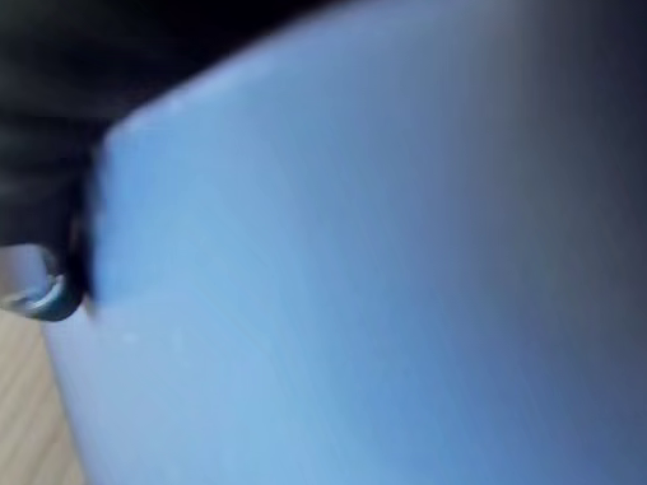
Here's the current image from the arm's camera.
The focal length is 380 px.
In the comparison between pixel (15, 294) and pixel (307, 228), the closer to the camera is pixel (307, 228).
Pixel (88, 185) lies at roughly 8.6 centimetres from the camera.
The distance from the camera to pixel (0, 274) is 8.4 centimetres.
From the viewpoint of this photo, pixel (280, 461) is 8.6 centimetres away.
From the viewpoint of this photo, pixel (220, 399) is 9.5 centimetres away.
